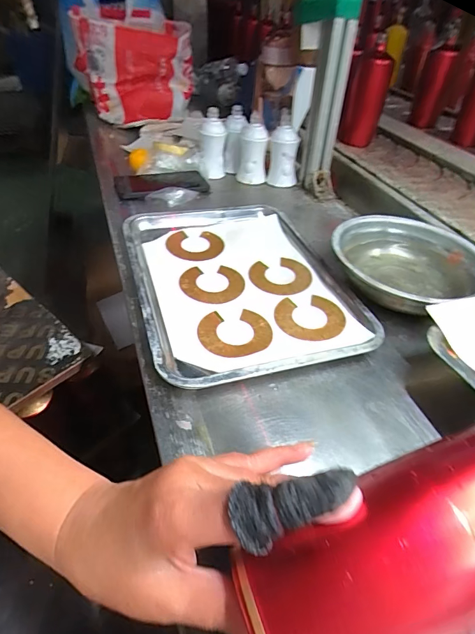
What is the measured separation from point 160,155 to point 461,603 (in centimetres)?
75.7

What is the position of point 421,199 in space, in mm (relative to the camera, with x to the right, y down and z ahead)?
(335, -214, 694)

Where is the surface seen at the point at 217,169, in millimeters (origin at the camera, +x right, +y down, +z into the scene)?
(-42, -307, 799)

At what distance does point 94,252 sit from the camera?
6.346ft

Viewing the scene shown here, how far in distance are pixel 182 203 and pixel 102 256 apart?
1371 mm

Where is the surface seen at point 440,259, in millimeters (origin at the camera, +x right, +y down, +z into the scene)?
(291, -82, 545)

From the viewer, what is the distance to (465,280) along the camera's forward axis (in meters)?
0.509

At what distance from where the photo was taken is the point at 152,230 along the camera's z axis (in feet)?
1.949

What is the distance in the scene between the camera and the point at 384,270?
21.27 inches

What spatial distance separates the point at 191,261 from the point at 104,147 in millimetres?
634

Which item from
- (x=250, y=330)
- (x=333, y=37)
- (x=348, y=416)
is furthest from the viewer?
(x=333, y=37)

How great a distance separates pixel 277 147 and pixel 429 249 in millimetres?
350

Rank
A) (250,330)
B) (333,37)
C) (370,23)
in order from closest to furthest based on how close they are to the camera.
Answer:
(250,330)
(333,37)
(370,23)

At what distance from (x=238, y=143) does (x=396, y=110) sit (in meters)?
0.704

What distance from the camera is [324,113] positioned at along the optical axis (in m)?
0.690

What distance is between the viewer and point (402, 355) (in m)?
0.432

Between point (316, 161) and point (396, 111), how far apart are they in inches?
25.95

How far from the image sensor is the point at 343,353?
1.320 ft

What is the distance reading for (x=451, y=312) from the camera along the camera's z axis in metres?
0.413

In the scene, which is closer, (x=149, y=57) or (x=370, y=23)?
(x=149, y=57)

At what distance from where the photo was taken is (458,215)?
65.4 cm

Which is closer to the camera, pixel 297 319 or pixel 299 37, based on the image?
pixel 297 319
